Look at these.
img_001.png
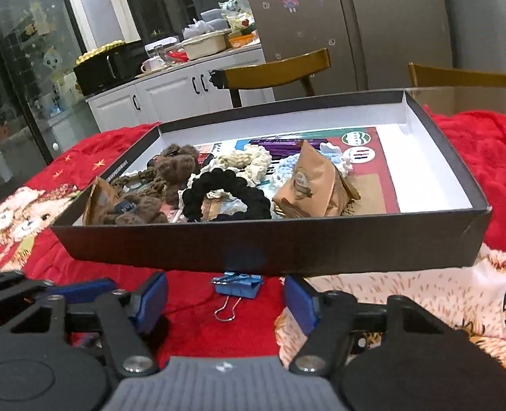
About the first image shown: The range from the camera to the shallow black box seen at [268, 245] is 16.4 cm.
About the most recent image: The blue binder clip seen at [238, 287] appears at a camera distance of 17.2 cm.
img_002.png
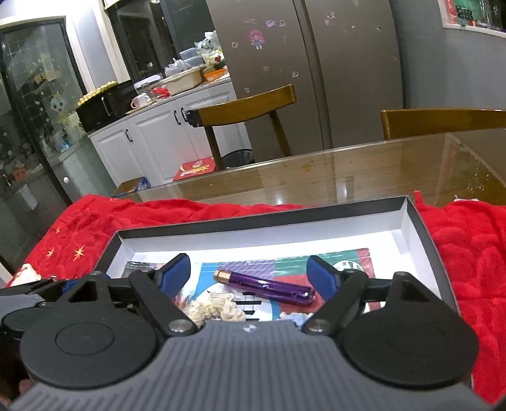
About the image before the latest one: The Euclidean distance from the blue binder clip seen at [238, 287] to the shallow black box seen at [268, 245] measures 3.2 cm.
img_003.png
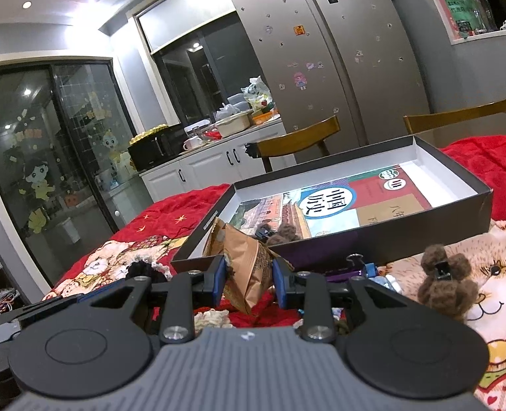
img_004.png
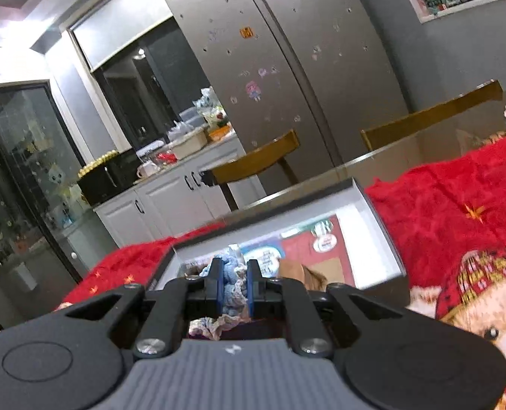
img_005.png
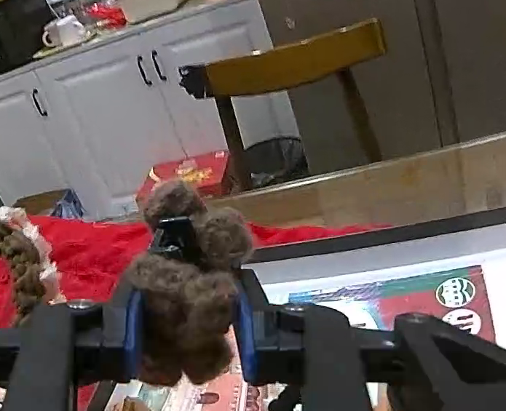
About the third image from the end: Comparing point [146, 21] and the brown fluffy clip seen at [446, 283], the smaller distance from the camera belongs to the brown fluffy clip seen at [446, 283].
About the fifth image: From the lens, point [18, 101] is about 198.5 cm away.
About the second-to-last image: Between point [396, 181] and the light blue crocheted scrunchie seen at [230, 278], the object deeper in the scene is point [396, 181].
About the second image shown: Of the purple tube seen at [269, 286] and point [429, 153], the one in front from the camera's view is the purple tube seen at [269, 286].
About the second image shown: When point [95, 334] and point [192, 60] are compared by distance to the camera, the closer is point [95, 334].
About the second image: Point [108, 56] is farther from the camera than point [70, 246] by 125.0 cm.
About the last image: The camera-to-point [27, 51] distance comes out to 195.4 cm.
